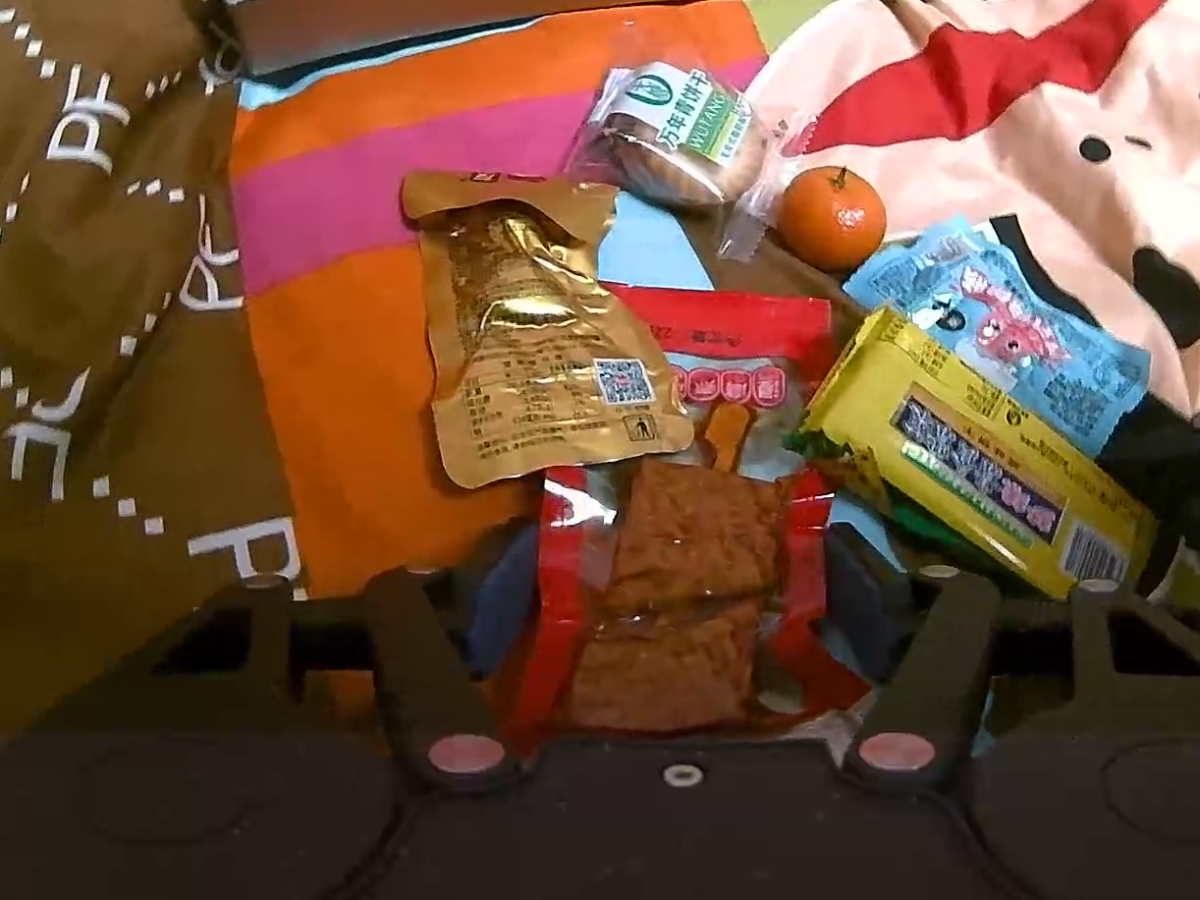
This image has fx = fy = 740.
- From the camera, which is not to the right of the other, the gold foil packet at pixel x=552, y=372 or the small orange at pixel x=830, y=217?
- the gold foil packet
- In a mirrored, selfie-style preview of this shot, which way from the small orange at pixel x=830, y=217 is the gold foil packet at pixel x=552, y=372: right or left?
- right
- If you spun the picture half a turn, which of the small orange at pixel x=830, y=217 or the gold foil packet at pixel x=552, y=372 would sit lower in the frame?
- the small orange
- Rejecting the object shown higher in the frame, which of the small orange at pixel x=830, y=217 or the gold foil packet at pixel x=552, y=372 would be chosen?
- the gold foil packet
